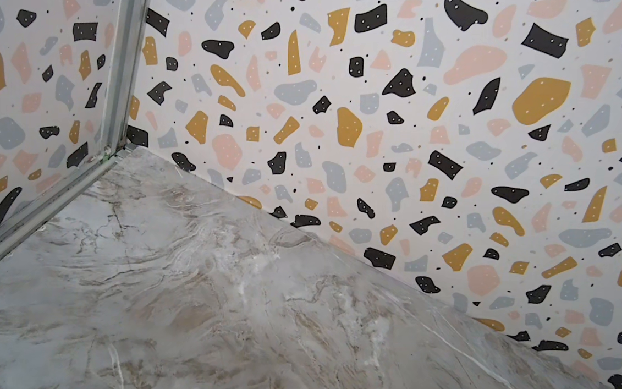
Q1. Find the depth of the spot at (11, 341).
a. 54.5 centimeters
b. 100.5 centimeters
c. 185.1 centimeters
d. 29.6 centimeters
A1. d

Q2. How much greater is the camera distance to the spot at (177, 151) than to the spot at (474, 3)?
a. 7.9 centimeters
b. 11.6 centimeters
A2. b

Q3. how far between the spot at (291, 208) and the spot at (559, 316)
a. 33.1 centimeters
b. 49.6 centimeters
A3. b

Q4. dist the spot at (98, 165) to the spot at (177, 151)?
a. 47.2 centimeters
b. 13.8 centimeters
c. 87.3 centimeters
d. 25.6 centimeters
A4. b

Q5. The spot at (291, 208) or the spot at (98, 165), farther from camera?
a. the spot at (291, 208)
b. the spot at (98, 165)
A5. a

